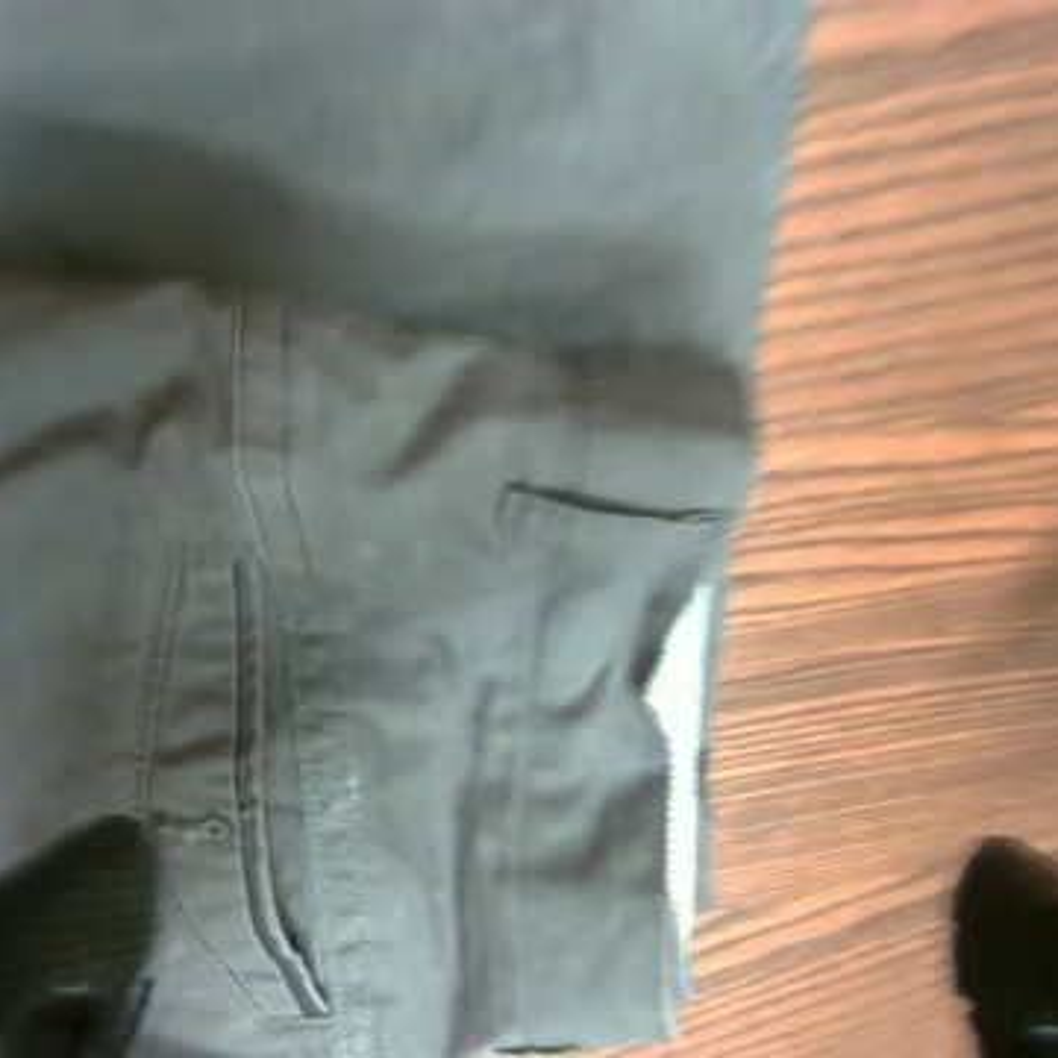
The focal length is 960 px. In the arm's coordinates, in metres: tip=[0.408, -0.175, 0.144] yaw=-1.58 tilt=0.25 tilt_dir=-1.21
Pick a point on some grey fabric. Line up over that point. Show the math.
Grey fabric: pixel (216, 559)
Where the gripper would land: (415, 444)
Error right in the picture ≈ -0.050 m
Error up in the picture ≈ -0.027 m
Picture right, in the arm's axes = (cos(yaw), sin(yaw)) = (cos(-1.58), sin(-1.58)) = (-0.009, -1.000)
Picture up, in the arm's axes = (-sin(yaw), cos(yaw)) = (1.000, -0.009)
Move = error right * picture right + error up * picture up = -0.050 * (-0.009, -1.000) + (-0.027) * (1.000, -0.009) = (-0.027, 0.050) m
Goal = tip + move = (0.408, -0.175) + (-0.027, 0.050) = (0.381, -0.125) m
Distance to move = sqrt((-0.027)^2 + 0.050^2) = 0.057 m
Lined up before moving (within 0.02 m)? 0.057 >= 0.02, so no
